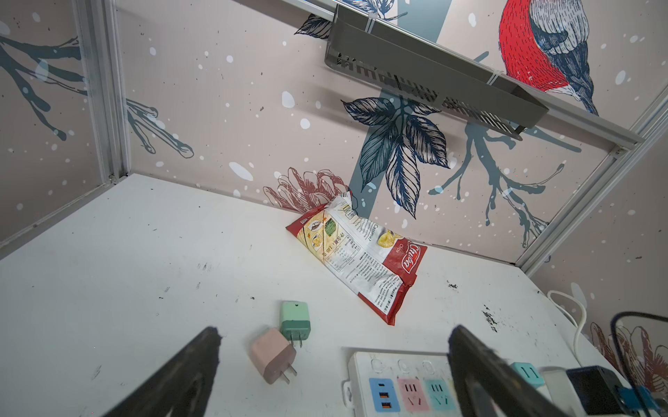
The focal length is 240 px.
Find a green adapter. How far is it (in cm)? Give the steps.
Position in the image: (296, 319)
Edges: (279, 322), (310, 324)
Apparent size = √((310 − 279)² + (324 − 322)²) = 31 px
Real size ≈ 4.4 cm
Distance = focal length × real size / apparent size = 240 × 4.4 / 31 = 34.1 cm
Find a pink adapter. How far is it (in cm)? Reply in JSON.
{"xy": [272, 355], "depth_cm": 29.1}
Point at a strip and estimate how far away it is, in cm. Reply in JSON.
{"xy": [364, 364], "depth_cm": 31.5}
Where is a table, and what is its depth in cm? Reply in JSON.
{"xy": [144, 271], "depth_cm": 35.6}
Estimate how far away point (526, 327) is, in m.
0.530
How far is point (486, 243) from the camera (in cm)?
75.9
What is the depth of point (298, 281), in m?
0.431
